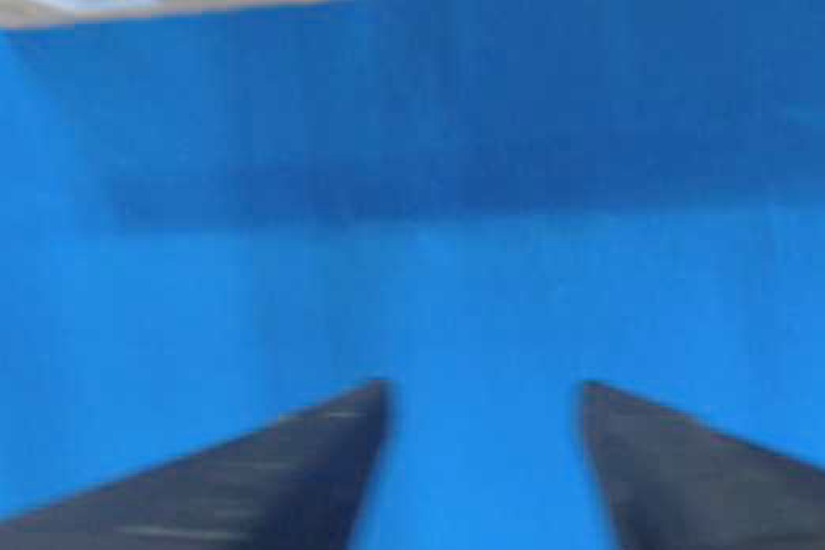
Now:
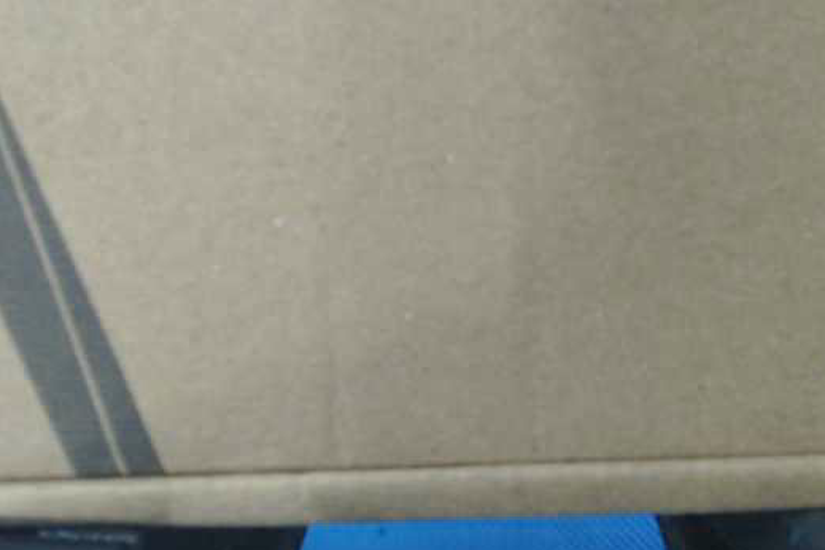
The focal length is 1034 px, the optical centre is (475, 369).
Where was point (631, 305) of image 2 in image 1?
out of view
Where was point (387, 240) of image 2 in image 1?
out of view
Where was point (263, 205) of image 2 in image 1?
out of view
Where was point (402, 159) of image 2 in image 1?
out of view
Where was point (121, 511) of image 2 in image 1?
out of view
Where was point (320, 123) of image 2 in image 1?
out of view
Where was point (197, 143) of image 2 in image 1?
out of view
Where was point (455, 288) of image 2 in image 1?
out of view
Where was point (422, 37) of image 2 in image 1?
out of view
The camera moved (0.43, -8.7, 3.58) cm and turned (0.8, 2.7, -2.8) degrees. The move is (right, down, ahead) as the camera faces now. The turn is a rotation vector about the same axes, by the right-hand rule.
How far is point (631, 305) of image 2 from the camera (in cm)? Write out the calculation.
Same point in image 1: out of view, so can't triangulate
Depth: about 8.4 cm
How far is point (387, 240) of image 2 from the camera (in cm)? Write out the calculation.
Same point in image 1: out of view, so can't triangulate
Depth: about 8.2 cm
